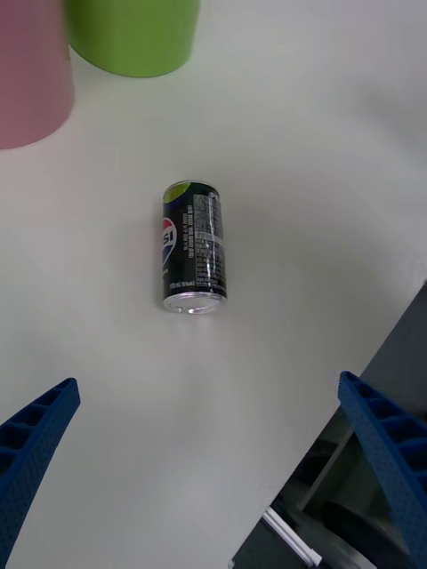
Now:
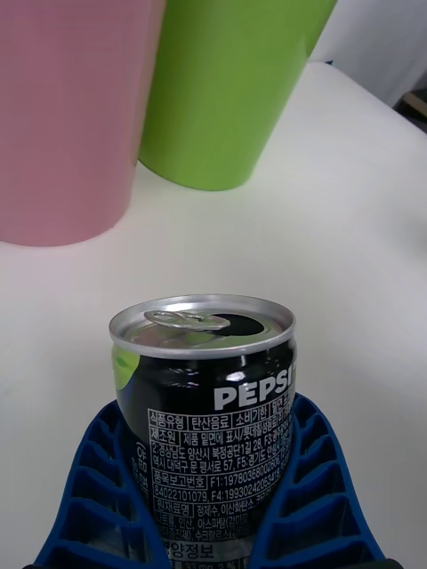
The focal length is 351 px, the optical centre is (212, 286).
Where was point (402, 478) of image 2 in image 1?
[302, 296]
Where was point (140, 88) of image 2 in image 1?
out of view
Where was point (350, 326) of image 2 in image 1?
[274, 189]
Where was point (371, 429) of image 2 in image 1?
[282, 265]
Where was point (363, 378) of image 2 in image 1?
[280, 229]
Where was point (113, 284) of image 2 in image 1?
[69, 174]
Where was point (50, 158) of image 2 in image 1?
out of view
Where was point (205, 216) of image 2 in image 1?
[145, 103]
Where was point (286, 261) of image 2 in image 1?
[220, 138]
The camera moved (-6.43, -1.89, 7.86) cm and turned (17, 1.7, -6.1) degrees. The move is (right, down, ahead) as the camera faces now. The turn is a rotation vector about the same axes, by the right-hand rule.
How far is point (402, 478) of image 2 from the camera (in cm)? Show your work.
In image 1: (302, 296)
Lens distortion: small
Corrected for the turn = (302, 296) rotated by (-17, -1.7, 6.1) degrees = (288, 413)
Parallax in x = 288 - 402 = -114 px
Pixels from centre = 288 - 212 = 76 px
Depth = (focal length * move right - pixels from centre * move ahead) / parallax = (351 * (-6.43) - 76 * 7.86) / (-114) = (-2256.93 - 597.36) / (-114) = -2854.29 / (-114) = 25.0 cm
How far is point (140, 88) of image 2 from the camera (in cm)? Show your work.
In image 1: out of view, so can't triangulate
Estimated depth ≈ 22.3 cm
